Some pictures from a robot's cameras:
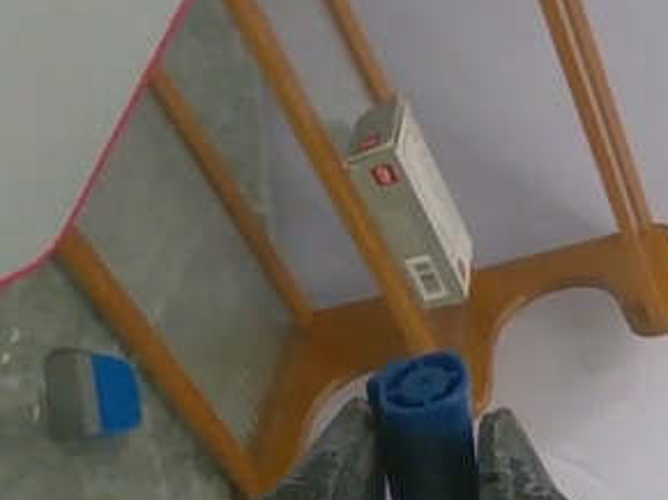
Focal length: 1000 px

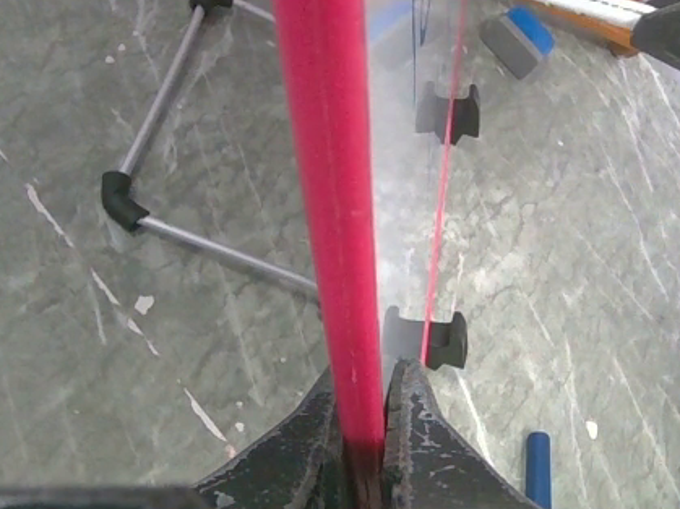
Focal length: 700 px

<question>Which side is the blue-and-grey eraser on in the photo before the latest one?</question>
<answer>left</answer>
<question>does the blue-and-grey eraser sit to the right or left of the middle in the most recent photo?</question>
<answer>right</answer>
